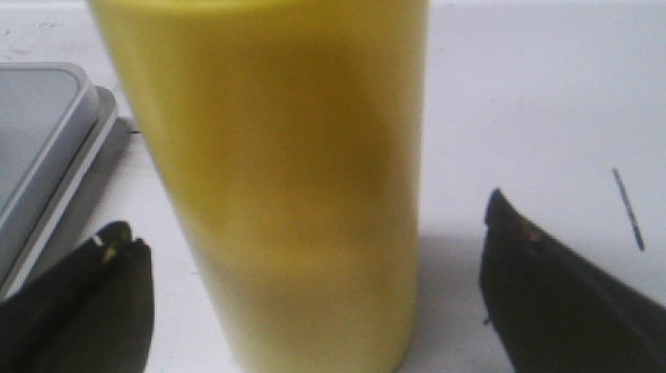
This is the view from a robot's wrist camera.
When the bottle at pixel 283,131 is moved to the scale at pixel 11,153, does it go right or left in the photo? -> left
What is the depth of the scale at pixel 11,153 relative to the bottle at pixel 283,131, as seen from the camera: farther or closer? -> farther
